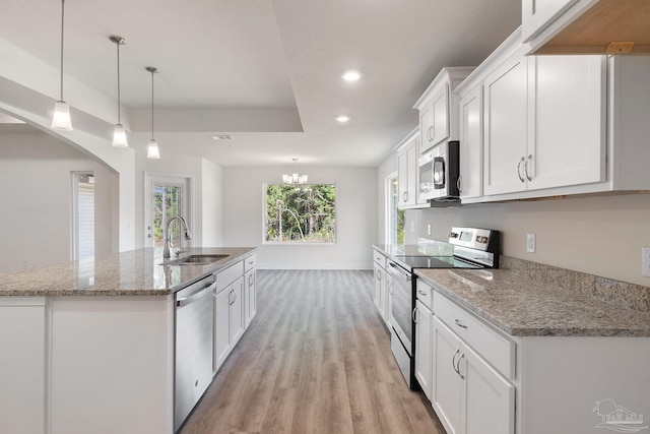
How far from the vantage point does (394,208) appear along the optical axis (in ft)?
21.0

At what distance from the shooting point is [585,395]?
3.54 feet

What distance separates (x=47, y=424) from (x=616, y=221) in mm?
2938

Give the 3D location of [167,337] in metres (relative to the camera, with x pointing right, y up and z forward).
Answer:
(-0.84, -0.64, 1.72)

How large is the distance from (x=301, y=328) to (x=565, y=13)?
343cm

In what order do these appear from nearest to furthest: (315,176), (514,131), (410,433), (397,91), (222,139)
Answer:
(514,131)
(410,433)
(397,91)
(222,139)
(315,176)

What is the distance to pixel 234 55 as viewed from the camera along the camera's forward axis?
288 centimetres

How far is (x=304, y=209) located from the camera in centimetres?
773

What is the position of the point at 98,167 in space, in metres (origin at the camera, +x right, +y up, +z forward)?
(-3.87, 0.85, 5.50)

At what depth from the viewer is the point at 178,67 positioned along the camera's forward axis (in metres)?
3.14

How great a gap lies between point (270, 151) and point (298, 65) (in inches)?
134

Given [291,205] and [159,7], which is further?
[291,205]

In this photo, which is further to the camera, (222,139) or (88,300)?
(222,139)

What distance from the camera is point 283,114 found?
4398 mm

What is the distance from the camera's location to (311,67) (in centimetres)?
243

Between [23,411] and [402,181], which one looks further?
[402,181]

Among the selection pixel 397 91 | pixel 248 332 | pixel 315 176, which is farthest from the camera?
pixel 315 176

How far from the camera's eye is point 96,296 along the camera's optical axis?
1.69m

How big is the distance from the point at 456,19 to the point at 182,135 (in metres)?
3.83

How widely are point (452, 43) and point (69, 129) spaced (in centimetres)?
267

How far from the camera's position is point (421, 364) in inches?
84.7

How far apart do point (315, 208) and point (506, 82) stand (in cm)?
618

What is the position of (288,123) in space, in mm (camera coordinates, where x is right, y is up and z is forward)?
(-491, 1271, 4391)
